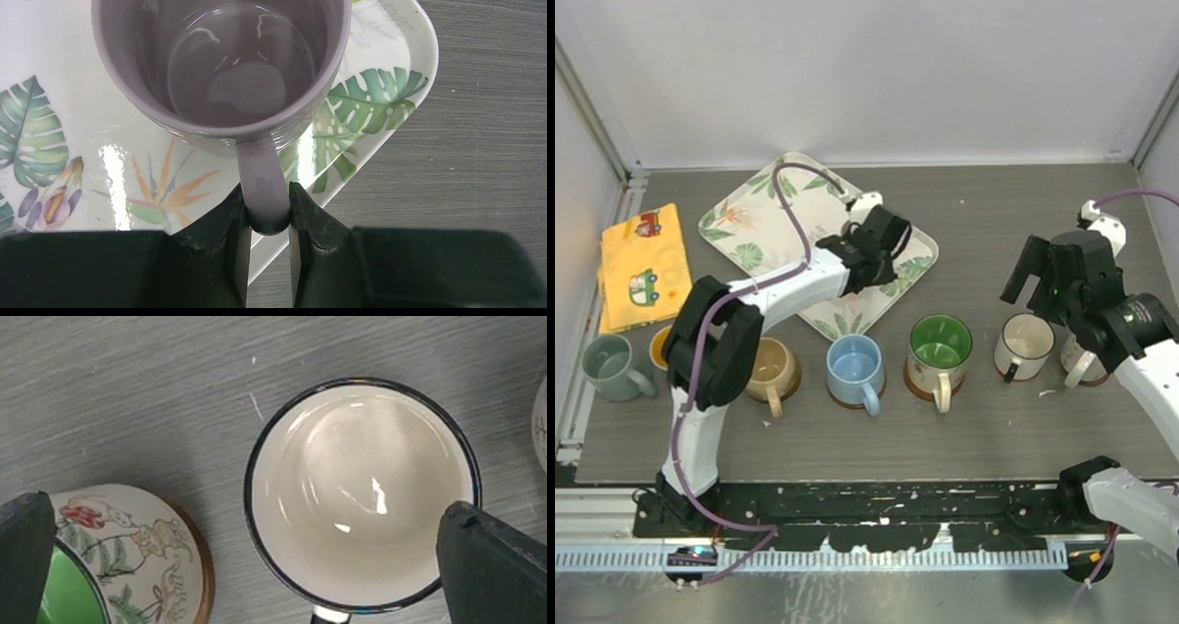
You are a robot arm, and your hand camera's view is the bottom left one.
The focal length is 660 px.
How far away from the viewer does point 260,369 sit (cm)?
It's about 35.3 cm away.

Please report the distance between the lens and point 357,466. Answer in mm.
Point 357,466 sits about 258 mm away.

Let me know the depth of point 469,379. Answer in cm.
It's roughly 33.1 cm from the lens.

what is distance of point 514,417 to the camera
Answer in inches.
12.9 in or so.

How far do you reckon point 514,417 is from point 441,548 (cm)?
Straight line: 20.2 cm.

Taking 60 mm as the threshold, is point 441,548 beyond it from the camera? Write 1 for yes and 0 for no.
1

